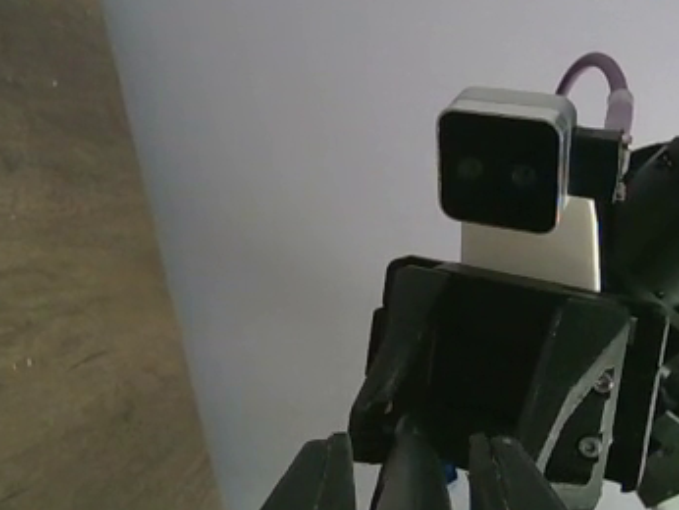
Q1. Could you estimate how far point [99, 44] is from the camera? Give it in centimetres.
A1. 77.2 centimetres

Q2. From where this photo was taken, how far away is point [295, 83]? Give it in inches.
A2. 32.6 inches

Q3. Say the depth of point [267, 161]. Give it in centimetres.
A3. 83.5 centimetres

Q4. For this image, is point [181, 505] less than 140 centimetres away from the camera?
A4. Yes

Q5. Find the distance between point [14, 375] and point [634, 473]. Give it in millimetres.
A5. 393 millimetres

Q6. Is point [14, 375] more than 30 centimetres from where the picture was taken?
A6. Yes

